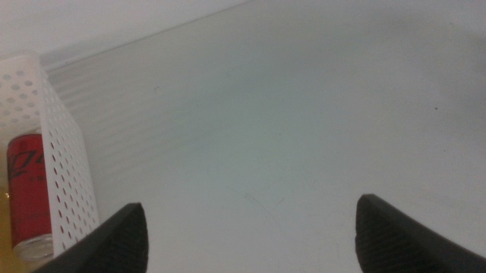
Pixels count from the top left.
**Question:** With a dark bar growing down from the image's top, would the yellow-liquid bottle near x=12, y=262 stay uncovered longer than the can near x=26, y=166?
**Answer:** yes

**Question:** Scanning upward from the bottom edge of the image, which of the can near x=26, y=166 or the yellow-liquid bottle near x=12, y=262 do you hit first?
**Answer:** the yellow-liquid bottle

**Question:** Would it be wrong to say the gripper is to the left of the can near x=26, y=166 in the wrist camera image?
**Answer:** yes

